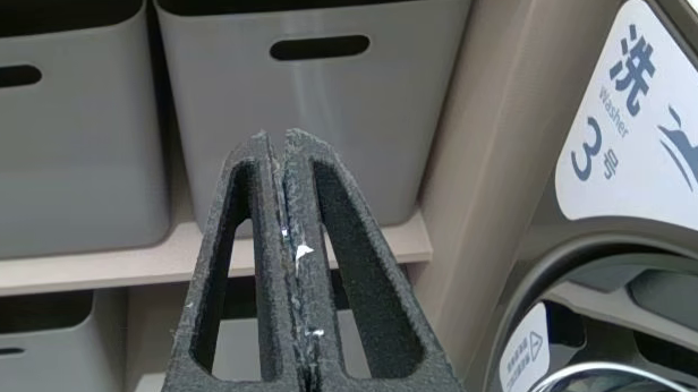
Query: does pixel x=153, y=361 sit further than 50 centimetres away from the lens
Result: yes
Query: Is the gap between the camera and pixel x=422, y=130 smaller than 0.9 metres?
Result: yes
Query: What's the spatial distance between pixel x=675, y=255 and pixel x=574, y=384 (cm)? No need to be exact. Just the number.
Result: 14
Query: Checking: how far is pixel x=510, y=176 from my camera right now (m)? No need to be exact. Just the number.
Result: 0.63
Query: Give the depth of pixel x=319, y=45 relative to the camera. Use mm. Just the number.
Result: 602
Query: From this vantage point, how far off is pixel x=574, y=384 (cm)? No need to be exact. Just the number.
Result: 52
